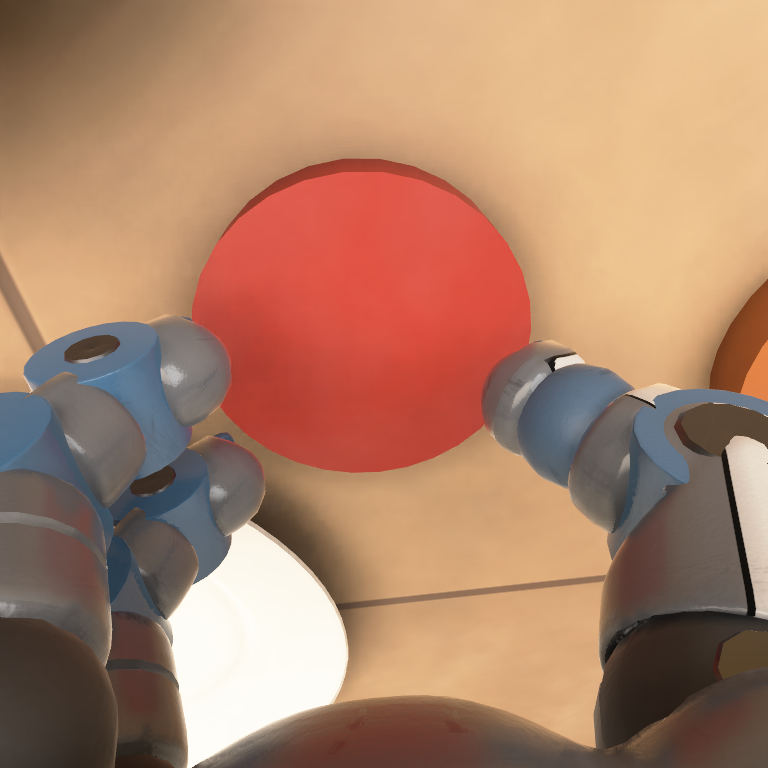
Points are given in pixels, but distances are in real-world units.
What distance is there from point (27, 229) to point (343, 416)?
0.298ft

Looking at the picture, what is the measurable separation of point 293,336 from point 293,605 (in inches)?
4.29

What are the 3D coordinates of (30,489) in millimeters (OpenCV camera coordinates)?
(-42, 13, 62)

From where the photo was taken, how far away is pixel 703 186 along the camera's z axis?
132mm

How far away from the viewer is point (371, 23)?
0.359 ft

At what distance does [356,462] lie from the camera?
15.6 centimetres

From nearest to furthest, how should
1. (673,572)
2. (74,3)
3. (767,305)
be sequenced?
(673,572) < (74,3) < (767,305)

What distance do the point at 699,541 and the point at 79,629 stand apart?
70 mm

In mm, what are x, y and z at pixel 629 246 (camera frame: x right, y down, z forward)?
(65, -37, 140)

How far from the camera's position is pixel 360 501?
18.6cm

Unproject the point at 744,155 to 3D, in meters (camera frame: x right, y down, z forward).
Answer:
(0.089, -0.056, 0.129)

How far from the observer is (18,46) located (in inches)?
4.25

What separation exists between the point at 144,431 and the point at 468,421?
3.51 inches

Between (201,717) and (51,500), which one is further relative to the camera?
(201,717)

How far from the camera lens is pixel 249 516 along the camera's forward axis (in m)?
0.12

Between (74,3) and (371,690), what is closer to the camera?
(74,3)

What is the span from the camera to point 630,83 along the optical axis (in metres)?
0.12

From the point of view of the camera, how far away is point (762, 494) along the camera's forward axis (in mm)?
65

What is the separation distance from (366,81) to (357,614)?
196 mm

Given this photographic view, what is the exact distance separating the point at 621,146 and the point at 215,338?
0.10 metres

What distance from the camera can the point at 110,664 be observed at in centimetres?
7.5

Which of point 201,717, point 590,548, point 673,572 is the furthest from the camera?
point 201,717

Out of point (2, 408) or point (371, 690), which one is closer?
point (2, 408)
